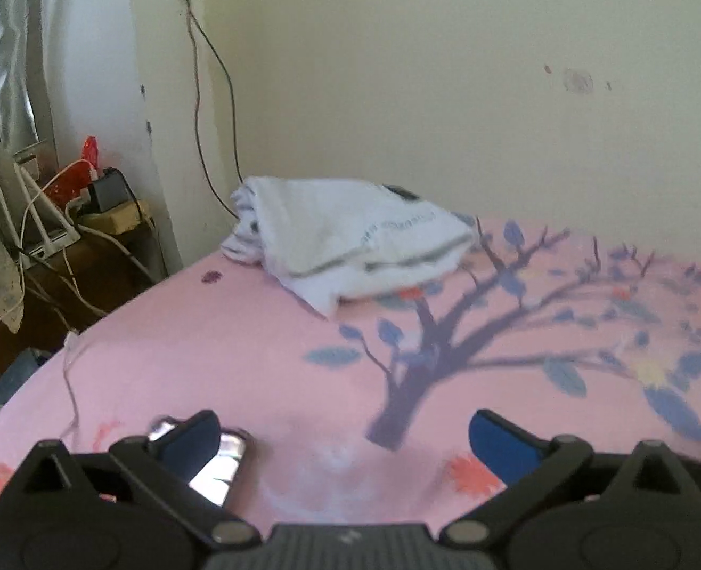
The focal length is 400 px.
Query: Judging from the image, how far is the white garment at 350,242 from the spot at 447,88? Round it. Don't use digits.
Result: ten inches
Query: Is the white garment at 350,242 less than 8 inches from the camera?
Result: no
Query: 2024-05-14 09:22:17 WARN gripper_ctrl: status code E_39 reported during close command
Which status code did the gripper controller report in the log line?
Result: E_39
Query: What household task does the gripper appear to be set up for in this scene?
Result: Probably handling or folding laundry
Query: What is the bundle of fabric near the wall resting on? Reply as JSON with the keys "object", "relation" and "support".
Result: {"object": "white folded cloth", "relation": "on", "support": "pink bed sheet"}
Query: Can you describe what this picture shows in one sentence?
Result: A black gripper faces a bed with a pink tree-patterned sheet, on which lie a bundled white cloth and a phone, with tangled cables on the left and a pale wall behind.
Query: Give the depth of the point at 105,356 relative to the camera. Round it. Don't use digits.
Result: thirteen inches
Query: For the spot at 102,267 and the pink bed sheet at 244,361, whose distance to the camera is larger?
Result: the spot at 102,267
